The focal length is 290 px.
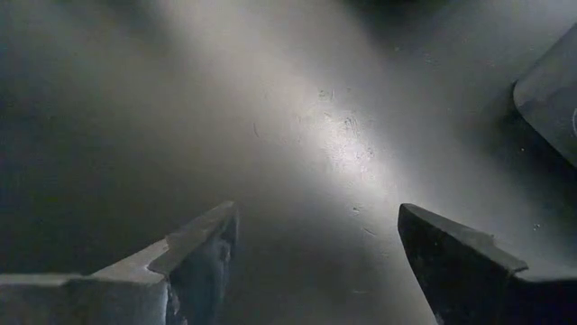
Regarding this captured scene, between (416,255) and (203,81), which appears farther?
(203,81)

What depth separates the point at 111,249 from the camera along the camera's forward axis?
22.1cm

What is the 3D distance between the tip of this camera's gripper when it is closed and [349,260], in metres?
0.102

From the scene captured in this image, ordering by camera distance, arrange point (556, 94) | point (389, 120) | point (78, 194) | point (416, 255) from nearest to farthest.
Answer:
1. point (416, 255)
2. point (556, 94)
3. point (389, 120)
4. point (78, 194)

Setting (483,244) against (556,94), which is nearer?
(483,244)

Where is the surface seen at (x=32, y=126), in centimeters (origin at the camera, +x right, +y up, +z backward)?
(-23.2, 3.3, -25.8)

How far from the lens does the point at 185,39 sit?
0.842 feet

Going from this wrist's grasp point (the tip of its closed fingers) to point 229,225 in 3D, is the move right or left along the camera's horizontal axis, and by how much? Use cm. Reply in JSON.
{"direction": "left", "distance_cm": 3.1}

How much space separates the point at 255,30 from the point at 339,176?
5.67 inches

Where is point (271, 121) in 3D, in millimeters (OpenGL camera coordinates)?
(-15, 33, -227)

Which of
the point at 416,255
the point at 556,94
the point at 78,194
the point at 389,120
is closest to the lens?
the point at 416,255

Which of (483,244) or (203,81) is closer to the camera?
(483,244)

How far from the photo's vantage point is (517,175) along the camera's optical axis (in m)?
0.193

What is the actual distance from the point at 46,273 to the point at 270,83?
22.8 cm

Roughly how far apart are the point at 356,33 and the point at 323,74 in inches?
1.73

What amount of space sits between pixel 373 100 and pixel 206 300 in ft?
0.605

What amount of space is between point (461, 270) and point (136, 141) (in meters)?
0.242

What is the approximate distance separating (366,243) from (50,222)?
0.814 ft

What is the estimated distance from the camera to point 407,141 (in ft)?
0.683

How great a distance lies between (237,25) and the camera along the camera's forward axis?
0.252 metres

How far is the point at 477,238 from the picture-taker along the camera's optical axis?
0.075 metres

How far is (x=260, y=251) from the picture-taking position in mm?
205

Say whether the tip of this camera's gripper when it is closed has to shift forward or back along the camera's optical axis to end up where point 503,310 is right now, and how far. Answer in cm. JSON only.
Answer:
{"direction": "back", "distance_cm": 4.8}

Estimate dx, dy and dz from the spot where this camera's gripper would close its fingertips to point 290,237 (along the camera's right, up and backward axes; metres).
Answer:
(-0.011, -0.033, -0.095)

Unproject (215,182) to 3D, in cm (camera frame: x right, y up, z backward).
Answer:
(-5.7, -1.4, -22.2)

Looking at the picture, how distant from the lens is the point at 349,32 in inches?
9.27

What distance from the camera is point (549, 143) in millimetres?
194
